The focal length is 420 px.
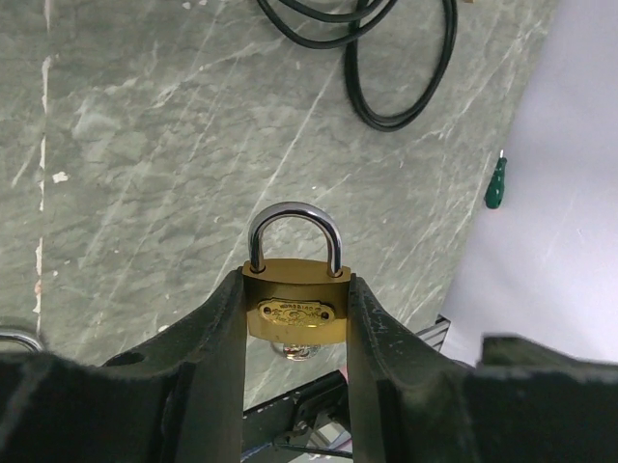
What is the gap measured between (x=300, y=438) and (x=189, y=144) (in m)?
0.419

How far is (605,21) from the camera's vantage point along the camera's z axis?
22.49 inches

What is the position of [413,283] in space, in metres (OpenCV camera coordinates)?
(0.152, 0.075, 0.601)

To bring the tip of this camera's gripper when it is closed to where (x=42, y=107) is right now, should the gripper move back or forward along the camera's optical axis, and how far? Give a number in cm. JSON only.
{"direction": "forward", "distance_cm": 6.6}

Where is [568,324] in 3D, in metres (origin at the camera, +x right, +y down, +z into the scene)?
(0.402, 0.144, 0.628)

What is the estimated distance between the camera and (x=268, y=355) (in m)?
0.434

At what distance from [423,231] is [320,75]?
29.5 cm

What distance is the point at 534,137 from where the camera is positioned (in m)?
0.646

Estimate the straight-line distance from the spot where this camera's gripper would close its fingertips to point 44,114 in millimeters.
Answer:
171

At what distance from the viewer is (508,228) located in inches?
26.91

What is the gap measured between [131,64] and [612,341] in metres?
0.695

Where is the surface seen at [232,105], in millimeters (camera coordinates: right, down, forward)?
(-53, -87, 289)

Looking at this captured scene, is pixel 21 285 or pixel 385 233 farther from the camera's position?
pixel 385 233

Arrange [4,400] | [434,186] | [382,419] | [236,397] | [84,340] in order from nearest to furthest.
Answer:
1. [4,400]
2. [382,419]
3. [236,397]
4. [84,340]
5. [434,186]

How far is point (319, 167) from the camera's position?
371mm

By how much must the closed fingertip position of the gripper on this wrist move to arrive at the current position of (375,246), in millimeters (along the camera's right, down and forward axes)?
(80, -1, 339)

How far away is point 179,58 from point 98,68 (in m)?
0.047

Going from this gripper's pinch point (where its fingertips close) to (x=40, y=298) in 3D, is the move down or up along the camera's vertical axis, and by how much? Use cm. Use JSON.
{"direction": "down", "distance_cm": 2.2}

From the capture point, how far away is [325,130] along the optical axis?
0.358 m

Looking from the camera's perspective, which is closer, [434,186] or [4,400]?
[4,400]

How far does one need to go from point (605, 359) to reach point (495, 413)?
0.725m

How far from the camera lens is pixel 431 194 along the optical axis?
0.530m

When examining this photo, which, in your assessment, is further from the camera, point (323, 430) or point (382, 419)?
point (323, 430)

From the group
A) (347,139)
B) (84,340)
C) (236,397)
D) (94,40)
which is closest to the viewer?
(236,397)

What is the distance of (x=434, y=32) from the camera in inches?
15.86

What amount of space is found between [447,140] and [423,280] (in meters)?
0.219

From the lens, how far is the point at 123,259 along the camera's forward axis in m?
0.281
